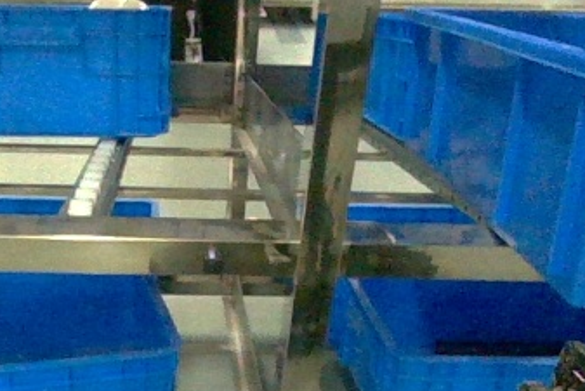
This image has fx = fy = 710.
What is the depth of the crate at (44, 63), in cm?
86.5
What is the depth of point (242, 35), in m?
1.215
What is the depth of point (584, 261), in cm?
48.2
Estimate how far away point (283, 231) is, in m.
0.644
